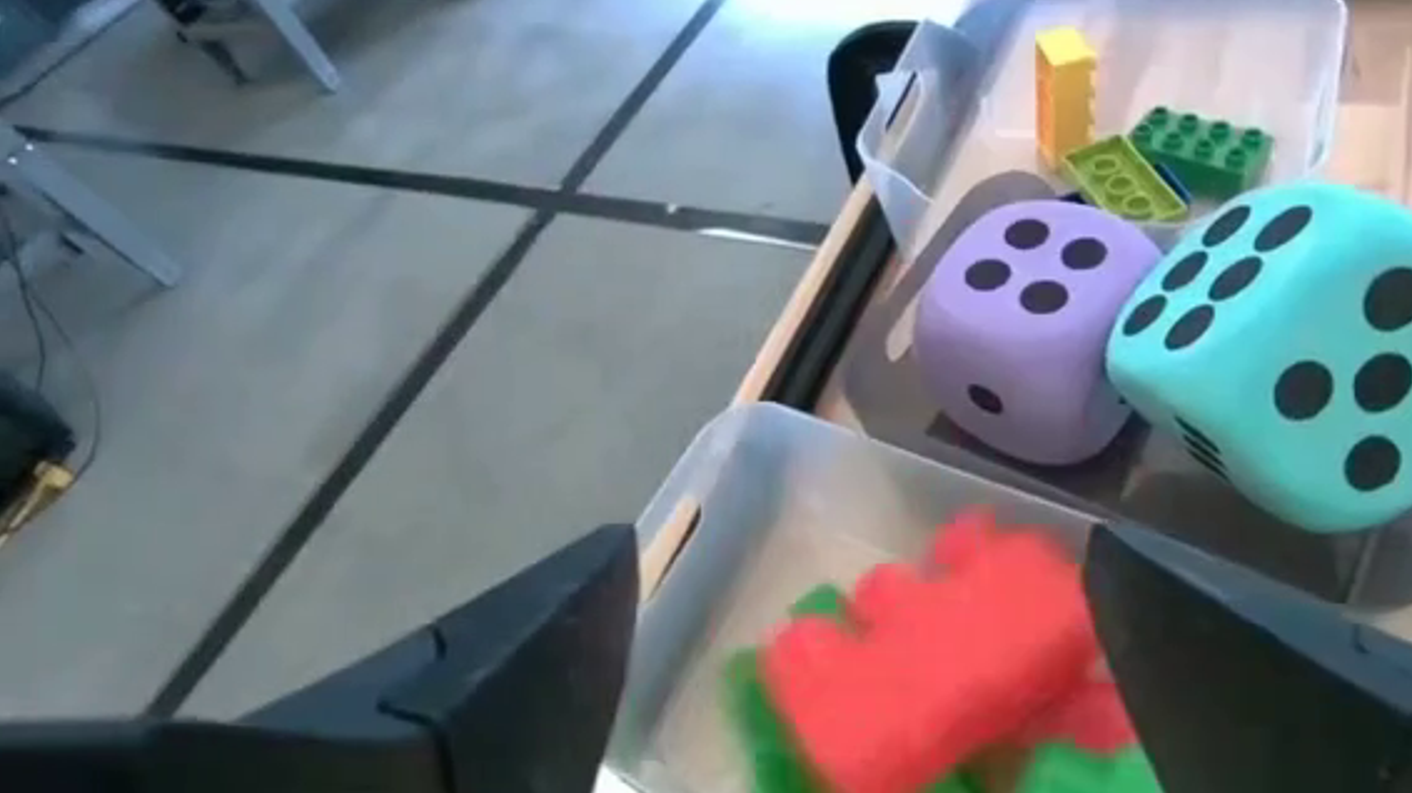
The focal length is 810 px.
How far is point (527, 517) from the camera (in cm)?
155.3
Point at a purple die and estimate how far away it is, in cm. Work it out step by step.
Location: (1036, 275)
Endpoints: (1005, 452), (1054, 200)
Size in the image = √((1054 - 1005)² + (452 - 200)²) = 257 px
Actual size ≈ 10.4 cm
Distance from the camera = focal length · actual size / size in the image = 810 · 10.4 / 257 = 32.8 cm
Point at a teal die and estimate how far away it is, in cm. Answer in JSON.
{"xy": [1320, 342], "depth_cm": 21.4}
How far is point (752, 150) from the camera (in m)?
2.02
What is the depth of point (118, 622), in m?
1.69
